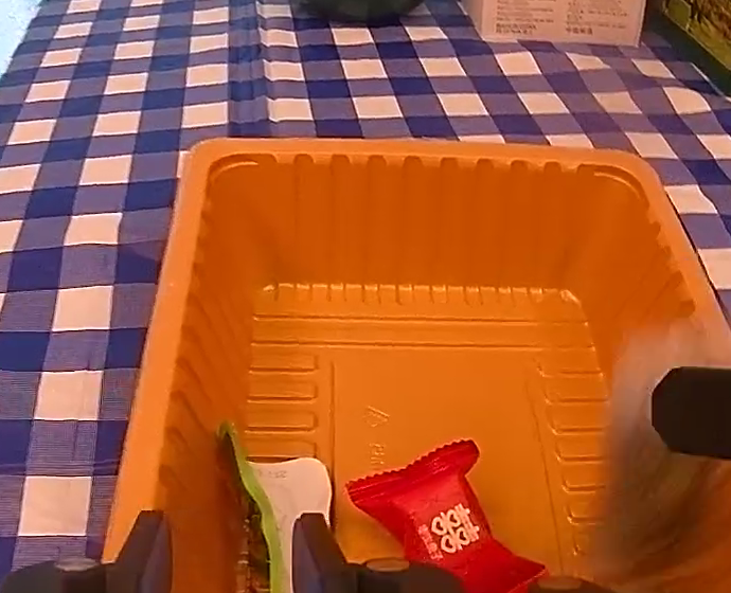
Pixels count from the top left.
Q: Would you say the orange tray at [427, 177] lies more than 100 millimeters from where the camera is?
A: yes
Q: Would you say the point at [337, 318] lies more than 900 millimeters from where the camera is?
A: no
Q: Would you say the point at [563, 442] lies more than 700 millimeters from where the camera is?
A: no
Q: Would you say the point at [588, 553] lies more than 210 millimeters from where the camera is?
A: yes
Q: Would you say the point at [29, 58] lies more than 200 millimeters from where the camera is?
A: yes
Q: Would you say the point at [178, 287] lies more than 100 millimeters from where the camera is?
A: yes
